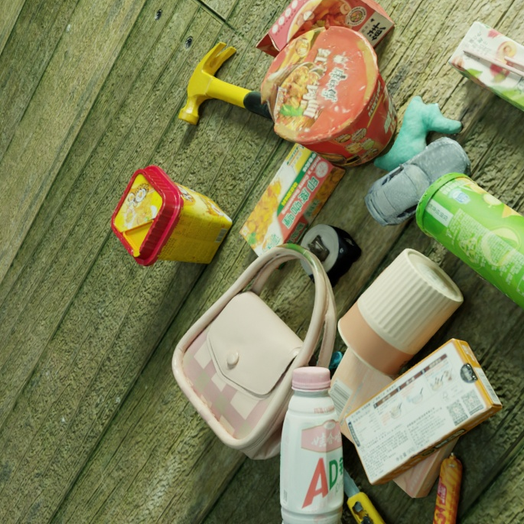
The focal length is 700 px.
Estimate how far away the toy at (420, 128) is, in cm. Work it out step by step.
Edge pixels: (431, 103), (391, 170)
Real size: about 8.7 cm
Size in pixels = sqrt((431 - 391)^2 + (170 - 103)^2) = 78 px
Depth = focal length * real size / size in pixels = 700 * 8.7 / 78 = 78.1 cm
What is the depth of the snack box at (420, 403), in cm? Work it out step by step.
Edge pixels: (357, 453), (482, 369)
Real size: about 14.6 cm
Size in pixels = sqrt((482 - 357)^2 + (453 - 369)^2) = 151 px
Depth = focal length * real size / size in pixels = 700 * 14.6 / 151 = 67.7 cm
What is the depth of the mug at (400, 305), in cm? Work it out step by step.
Edge pixels: (440, 267), (359, 357)
Real size: about 12.5 cm
Size in pixels = sqrt((440 - 359)^2 + (357 - 267)^2) = 121 px
Depth = focal length * real size / size in pixels = 700 * 12.5 / 121 = 72.3 cm
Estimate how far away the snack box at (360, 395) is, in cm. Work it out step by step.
Edge pixels: (331, 378), (437, 477)
Real size: about 15.2 cm
Size in pixels = sqrt((437 - 331)^2 + (477 - 378)^2) = 145 px
Depth = focal length * real size / size in pixels = 700 * 15.2 / 145 = 73.4 cm
